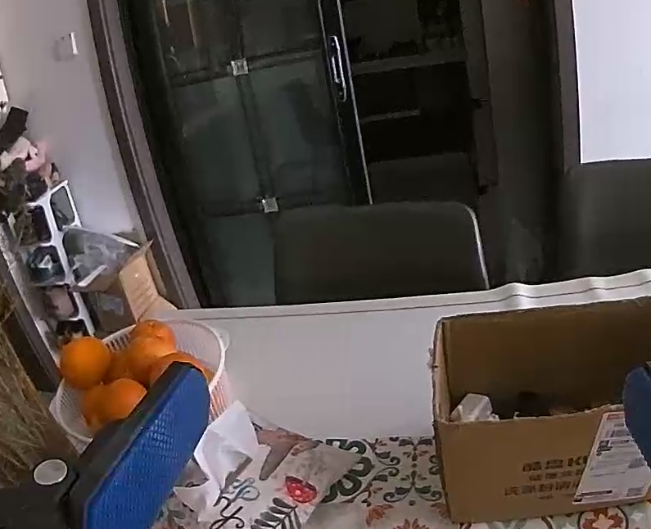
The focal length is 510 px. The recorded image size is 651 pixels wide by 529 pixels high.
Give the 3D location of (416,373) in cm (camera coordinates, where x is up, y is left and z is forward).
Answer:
(-14.6, -11.8, 65.4)

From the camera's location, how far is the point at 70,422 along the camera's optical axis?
0.59 meters

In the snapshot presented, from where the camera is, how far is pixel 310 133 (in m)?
1.68

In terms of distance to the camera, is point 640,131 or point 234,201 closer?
point 640,131

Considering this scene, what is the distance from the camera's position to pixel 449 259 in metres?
0.83

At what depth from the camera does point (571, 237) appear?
2.942ft

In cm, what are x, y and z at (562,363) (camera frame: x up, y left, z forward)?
(-11.0, -24.6, 48.3)

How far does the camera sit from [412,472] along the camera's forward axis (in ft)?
1.68

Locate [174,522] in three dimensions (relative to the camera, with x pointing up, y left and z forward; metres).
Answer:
(-0.253, 0.158, 0.437)

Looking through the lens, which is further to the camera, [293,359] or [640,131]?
[640,131]

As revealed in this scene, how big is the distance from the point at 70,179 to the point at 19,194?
252mm

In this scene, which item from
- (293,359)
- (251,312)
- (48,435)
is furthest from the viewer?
(251,312)

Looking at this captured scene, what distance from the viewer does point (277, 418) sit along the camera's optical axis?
63.4cm

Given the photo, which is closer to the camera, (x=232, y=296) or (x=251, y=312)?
(x=251, y=312)

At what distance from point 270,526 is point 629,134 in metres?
1.52

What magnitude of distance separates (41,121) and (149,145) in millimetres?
506

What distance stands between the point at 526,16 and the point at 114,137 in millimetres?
1527

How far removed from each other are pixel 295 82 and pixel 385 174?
5.372 feet

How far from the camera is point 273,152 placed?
1745 mm

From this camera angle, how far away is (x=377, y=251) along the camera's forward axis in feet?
2.84

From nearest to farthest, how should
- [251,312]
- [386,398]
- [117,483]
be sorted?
[117,483] → [386,398] → [251,312]

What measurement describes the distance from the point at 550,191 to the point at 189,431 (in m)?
1.81

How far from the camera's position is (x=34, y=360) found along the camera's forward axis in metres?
1.94
